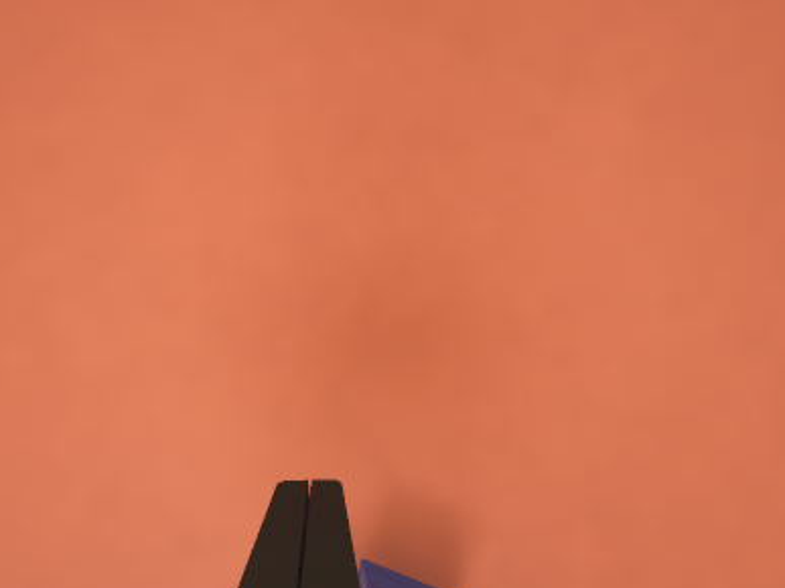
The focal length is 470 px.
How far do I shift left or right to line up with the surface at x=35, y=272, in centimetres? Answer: My estimate is 13.6 centimetres to the left.
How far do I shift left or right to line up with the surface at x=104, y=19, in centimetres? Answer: My estimate is 11.7 centimetres to the left.
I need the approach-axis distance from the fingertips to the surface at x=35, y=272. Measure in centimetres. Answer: Roughly 13.3 centimetres.
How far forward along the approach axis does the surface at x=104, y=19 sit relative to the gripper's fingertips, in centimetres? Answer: 23.2 centimetres or so.
